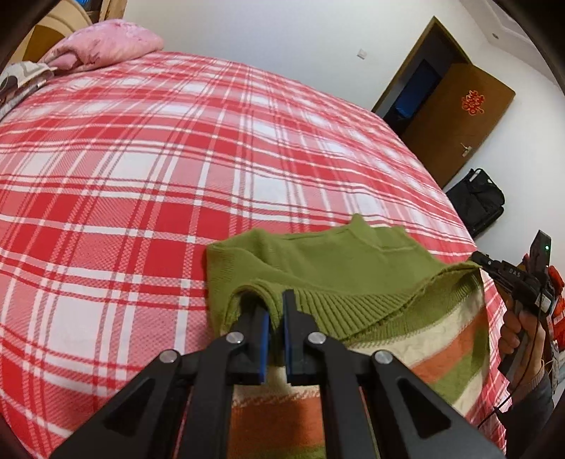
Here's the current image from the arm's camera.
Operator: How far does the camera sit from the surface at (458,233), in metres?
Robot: 0.498 metres.
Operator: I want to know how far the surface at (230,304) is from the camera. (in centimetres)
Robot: 11.9 centimetres.
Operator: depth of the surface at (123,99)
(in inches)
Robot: 10.0 inches.
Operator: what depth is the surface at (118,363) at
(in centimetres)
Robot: 9.3 centimetres.
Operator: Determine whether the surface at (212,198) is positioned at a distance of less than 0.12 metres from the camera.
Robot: No.
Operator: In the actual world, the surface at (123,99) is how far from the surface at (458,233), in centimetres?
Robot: 91.7 centimetres.
